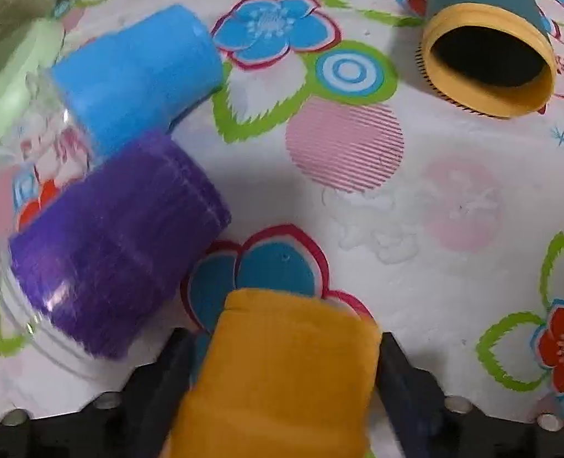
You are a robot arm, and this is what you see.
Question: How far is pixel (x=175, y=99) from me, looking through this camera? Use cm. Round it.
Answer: 14 cm.

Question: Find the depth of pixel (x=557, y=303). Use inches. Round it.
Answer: 4 in.

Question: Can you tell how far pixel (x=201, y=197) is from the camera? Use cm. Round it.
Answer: 11 cm.

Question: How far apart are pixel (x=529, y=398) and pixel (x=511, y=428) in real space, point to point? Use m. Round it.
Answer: 0.07 m.

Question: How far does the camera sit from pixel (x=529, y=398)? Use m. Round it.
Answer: 0.11 m.

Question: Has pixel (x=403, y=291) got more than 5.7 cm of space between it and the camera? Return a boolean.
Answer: True

